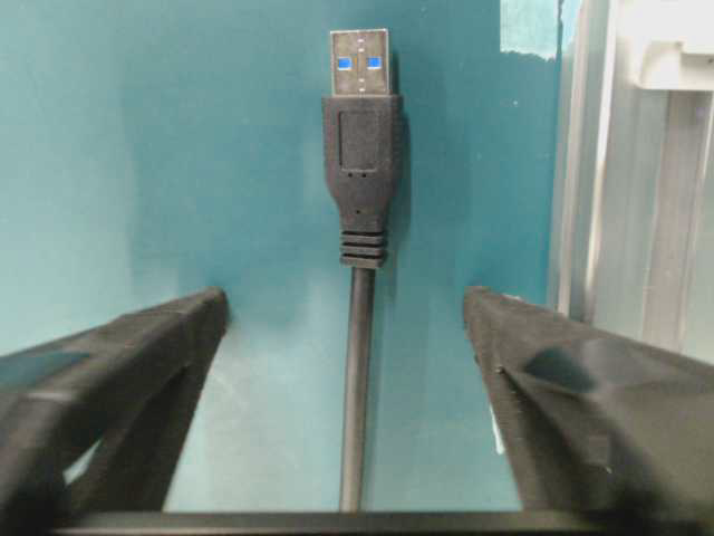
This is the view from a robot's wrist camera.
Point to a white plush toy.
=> white plush toy not found
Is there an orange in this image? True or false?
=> false
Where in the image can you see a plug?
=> 359,61
